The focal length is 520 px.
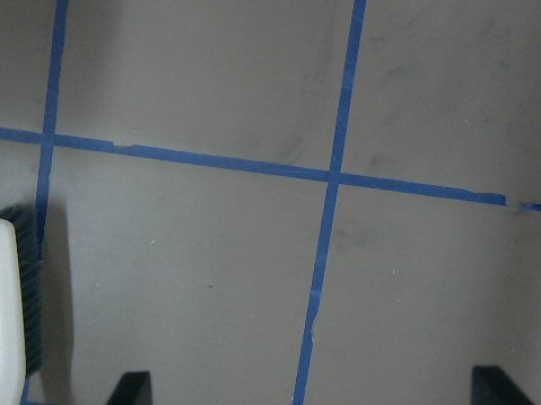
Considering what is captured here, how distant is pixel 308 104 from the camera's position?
0.441 m

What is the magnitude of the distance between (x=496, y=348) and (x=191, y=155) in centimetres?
32.3

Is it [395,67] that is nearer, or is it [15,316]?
[15,316]

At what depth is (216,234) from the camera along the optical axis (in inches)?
17.86

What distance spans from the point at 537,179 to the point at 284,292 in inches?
9.56

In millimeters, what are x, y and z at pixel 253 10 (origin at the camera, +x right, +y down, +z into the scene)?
(-14, -159, 429)

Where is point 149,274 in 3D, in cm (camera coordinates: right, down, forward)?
(-10.5, 6.3, 45.7)

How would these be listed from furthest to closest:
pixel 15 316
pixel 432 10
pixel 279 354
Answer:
pixel 279 354, pixel 432 10, pixel 15 316

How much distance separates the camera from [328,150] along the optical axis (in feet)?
1.465

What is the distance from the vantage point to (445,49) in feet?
1.436

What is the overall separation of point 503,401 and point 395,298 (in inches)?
13.58

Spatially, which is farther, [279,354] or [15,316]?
[279,354]

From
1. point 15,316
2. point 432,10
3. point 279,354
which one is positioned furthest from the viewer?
point 279,354

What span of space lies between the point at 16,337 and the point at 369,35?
374 millimetres

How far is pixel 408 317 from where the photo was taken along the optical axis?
0.468 m

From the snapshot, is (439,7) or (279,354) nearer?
(439,7)

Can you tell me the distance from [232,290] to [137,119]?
0.553 feet

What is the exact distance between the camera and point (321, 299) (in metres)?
0.463

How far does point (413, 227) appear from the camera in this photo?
457 millimetres

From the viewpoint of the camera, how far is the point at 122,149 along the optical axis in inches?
17.40

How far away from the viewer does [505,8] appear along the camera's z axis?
0.434 metres

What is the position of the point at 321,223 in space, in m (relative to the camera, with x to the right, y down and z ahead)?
(0.044, 0.019, 0.455)

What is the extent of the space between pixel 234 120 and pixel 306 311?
0.590 ft
